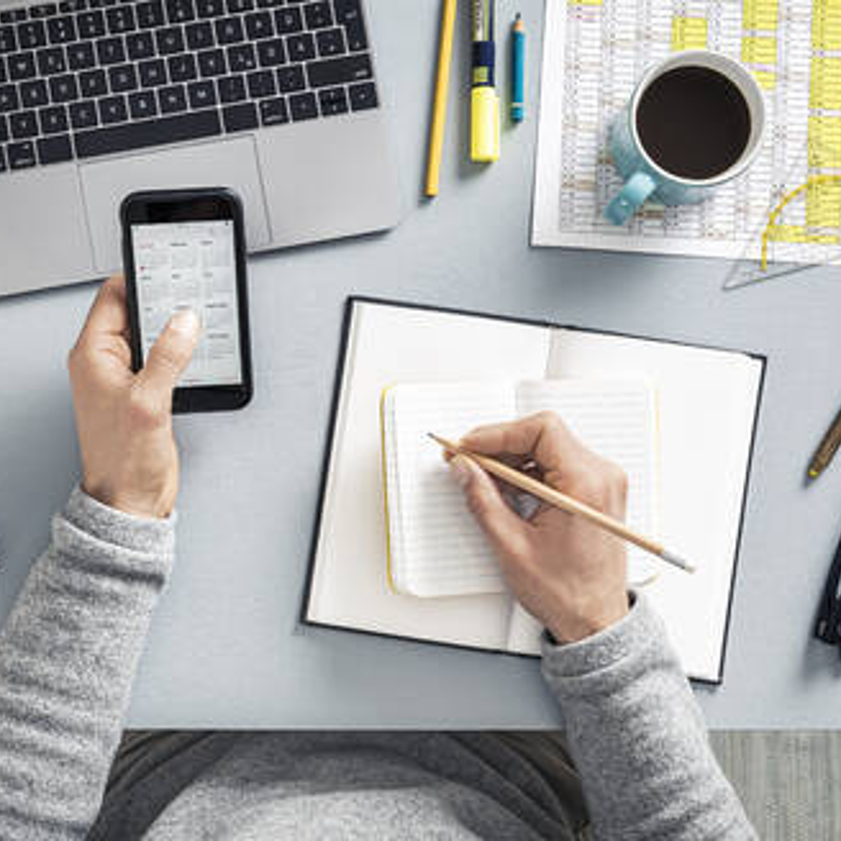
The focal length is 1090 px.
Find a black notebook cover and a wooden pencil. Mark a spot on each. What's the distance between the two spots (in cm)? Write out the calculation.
Black notebook cover: pixel (526, 321), depth ≈ 73.4 cm
Wooden pencil: pixel (565, 503), depth ≈ 67.0 cm
Offset in the image plane ≈ 11.8 cm
Depth offset = 73.4 - 67.0 = 6.4 cm
Total distance = √(offset in the image plane² + depth offset²) = √(11.8² + 6.4²) = 13.4 cm
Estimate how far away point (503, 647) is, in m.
0.720
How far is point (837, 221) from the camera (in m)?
0.745
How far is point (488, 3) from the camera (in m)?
0.736
